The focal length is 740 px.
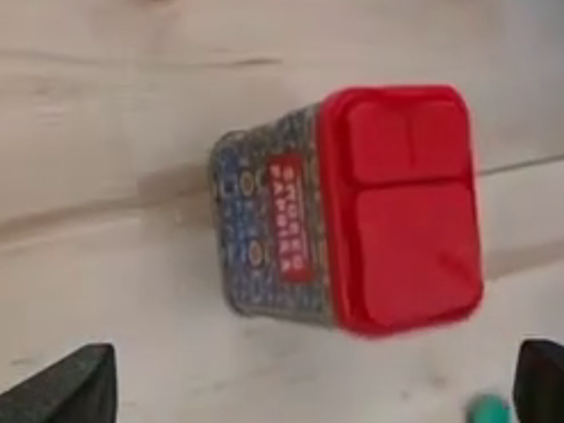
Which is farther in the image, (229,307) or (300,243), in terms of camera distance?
(229,307)

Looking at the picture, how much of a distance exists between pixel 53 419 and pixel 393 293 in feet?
0.414

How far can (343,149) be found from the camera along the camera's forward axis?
0.622 ft

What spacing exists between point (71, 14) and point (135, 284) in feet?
0.294

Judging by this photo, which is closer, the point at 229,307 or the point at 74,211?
the point at 74,211

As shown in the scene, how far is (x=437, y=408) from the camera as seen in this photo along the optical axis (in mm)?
299

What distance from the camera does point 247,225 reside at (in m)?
0.238

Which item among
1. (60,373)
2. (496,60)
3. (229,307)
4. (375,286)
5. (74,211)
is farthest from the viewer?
(496,60)

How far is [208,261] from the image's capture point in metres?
0.256

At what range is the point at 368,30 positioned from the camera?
29.2 cm

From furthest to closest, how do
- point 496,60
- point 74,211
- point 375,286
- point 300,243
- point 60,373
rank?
point 496,60, point 74,211, point 300,243, point 375,286, point 60,373

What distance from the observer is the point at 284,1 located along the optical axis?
275 millimetres

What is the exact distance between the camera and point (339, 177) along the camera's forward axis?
0.623 ft

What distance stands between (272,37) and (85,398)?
0.205 m

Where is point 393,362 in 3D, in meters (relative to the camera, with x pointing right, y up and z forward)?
(0.043, -0.059, 0.290)

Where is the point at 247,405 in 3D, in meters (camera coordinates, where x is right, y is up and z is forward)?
(-0.012, -0.069, 0.260)

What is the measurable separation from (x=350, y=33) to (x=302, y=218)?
4.32 inches

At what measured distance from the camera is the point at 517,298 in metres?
0.321

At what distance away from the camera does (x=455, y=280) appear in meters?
0.202

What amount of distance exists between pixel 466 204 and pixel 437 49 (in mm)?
121

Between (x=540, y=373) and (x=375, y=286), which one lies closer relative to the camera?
(x=540, y=373)

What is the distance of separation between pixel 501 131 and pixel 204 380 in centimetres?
16.6

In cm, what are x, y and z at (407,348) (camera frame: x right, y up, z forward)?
(4.9, -5.4, 29.3)
